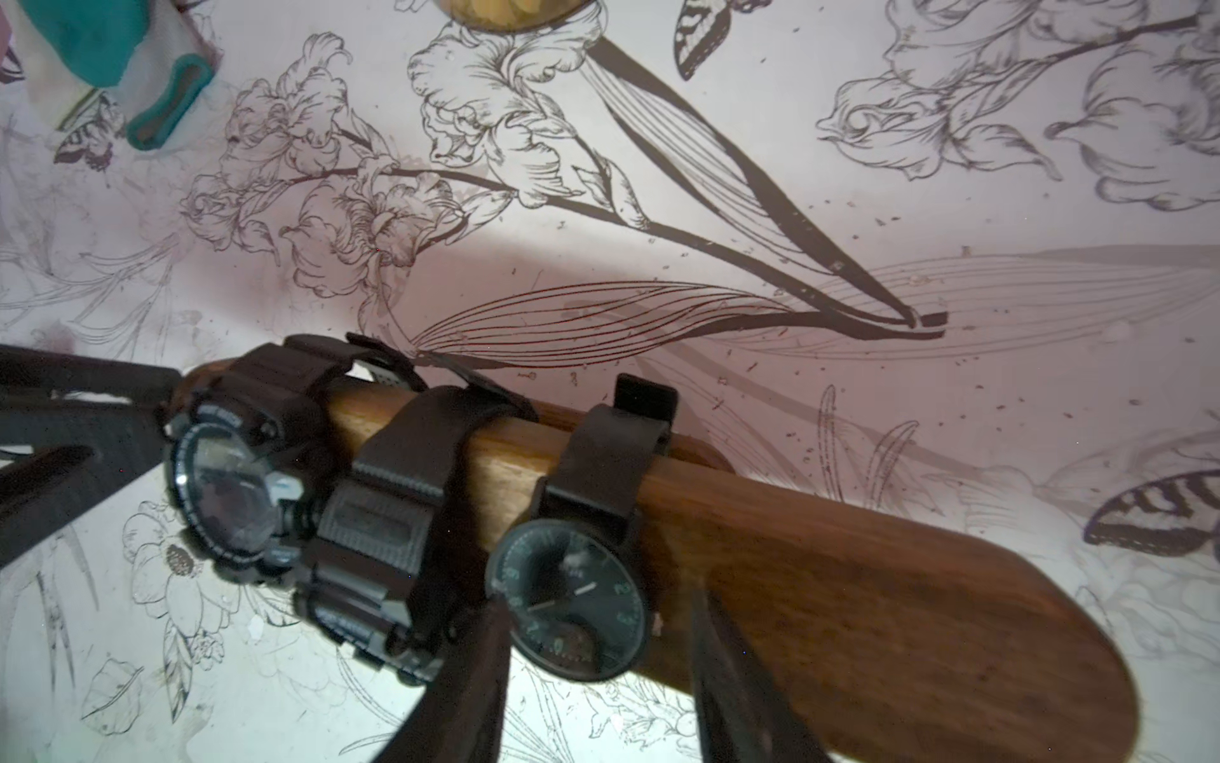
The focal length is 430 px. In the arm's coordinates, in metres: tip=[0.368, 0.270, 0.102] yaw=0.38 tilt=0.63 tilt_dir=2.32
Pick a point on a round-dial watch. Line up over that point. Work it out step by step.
Round-dial watch: at (572, 605)
Where the gripper would land: (601, 619)
Gap right in the picture ≈ -0.007 m
Gap up in the picture ≈ 0.003 m
Picture right, in the arm's axes = (cos(yaw), sin(yaw)) = (cos(0.38), sin(0.38)) = (0.929, 0.371)
Picture up, in the arm's axes = (-sin(yaw), cos(yaw)) = (-0.371, 0.929)
Move = gap right × picture right + gap up × picture up = -0.007 × (0.929, 0.371) + 0.003 × (-0.371, 0.929) = (-0.008, 0.000) m
New position = tip + move = (0.368, 0.270) + (-0.008, 0.000) = (0.360, 0.270) m
Length of the move = √((-0.008)² + 0.000²) = 0.008 m
Lined up to begin with (within 0.02 m)? 0.008 < 0.02, so yes
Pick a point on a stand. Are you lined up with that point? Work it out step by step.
Stand: at (859, 594)
Where the gripper would land: (601, 619)
Gap right in the picture ≈ 0.054 m
Gap up in the picture ≈ 0.008 m
Picture right, in the arm's axes = (cos(yaw), sin(yaw)) = (cos(0.38), sin(0.38)) = (0.929, 0.371)
Picture up, in the arm's axes = (-sin(yaw), cos(yaw)) = (-0.371, 0.929)
Move = gap right × picture right + gap up × picture up = 0.054 × (0.929, 0.371) + 0.008 × (-0.371, 0.929) = (0.047, 0.027) m
New position = tip + move = (0.368, 0.270) + (0.047, 0.027) = (0.415, 0.297) m
Length of the move = √(0.047² + 0.027²) = 0.054 m
Lined up (within 0.02 m)? 0.054 ≥ 0.02, so no
